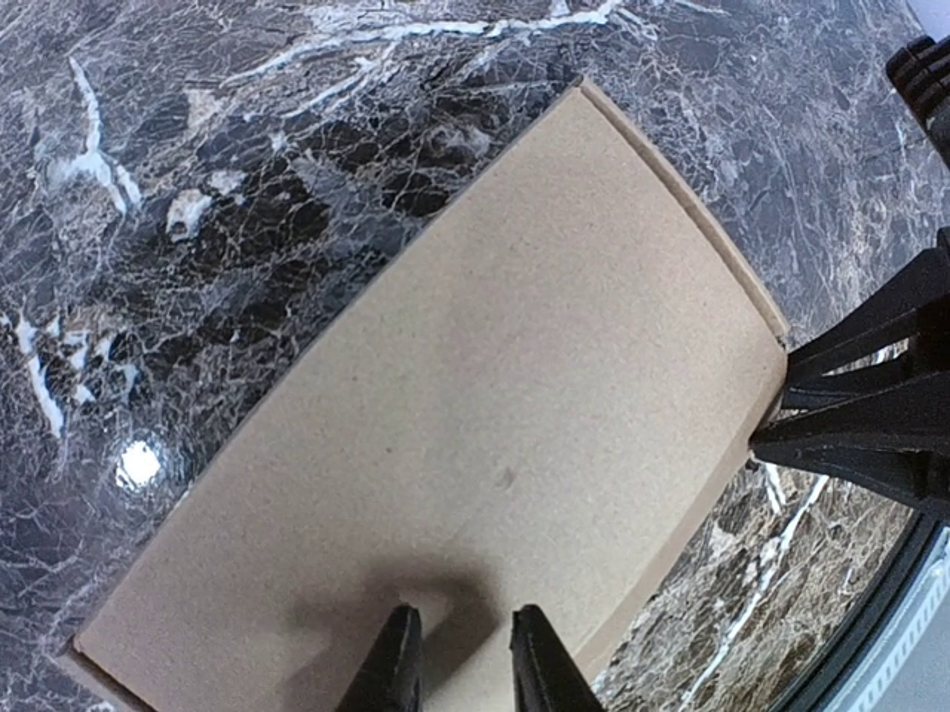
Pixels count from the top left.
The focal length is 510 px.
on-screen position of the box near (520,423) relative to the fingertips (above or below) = above
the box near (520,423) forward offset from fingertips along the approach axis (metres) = 0.025
